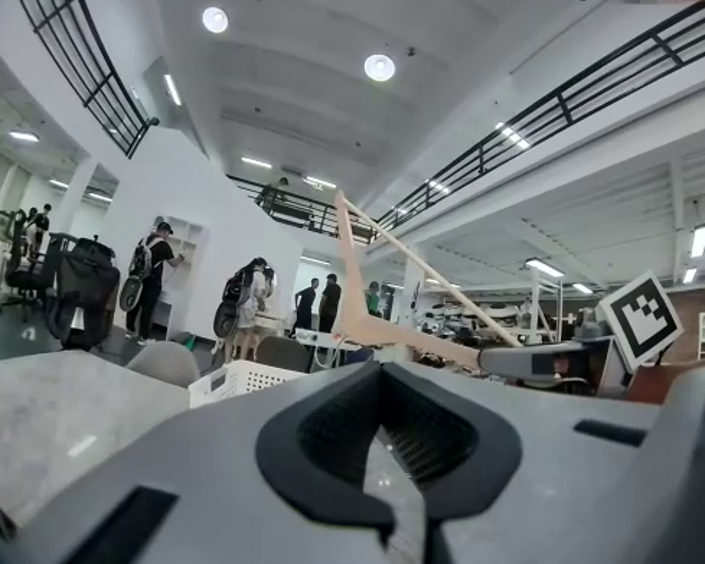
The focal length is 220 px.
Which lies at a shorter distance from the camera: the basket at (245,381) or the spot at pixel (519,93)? That's the basket at (245,381).
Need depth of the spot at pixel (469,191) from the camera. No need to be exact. I'd say 2.1 m.
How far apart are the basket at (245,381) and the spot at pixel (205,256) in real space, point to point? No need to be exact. Around 3.3 m, point to point.
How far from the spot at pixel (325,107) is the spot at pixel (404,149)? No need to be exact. 2.2 m
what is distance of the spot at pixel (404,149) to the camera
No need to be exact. The spot at pixel (404,149) sits about 4.5 m away.
